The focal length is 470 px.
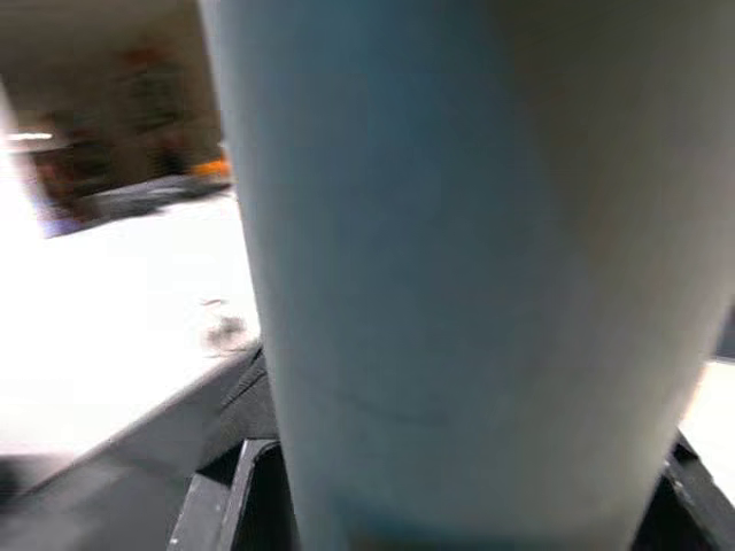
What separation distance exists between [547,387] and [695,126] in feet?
0.085

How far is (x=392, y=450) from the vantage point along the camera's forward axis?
0.170 ft

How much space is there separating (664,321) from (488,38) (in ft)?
0.104

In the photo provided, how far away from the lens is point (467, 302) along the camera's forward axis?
42mm

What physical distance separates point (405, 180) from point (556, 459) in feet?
0.116

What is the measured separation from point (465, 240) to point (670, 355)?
0.027 meters

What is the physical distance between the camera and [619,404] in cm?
4.9

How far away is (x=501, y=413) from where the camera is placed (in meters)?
0.047

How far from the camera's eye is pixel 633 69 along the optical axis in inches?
1.37

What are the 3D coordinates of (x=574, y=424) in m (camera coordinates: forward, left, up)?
(0.048, -0.022, -0.016)

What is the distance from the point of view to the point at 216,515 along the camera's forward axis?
6.1 centimetres

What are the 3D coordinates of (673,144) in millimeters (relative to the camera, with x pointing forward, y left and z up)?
(37, -25, 10)

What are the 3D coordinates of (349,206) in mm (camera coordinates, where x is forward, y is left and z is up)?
(41, 2, 6)

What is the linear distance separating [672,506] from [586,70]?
60 millimetres

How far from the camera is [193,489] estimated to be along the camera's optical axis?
65mm

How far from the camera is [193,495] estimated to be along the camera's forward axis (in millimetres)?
64

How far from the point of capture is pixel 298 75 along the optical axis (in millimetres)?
40

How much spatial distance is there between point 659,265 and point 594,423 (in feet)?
0.060
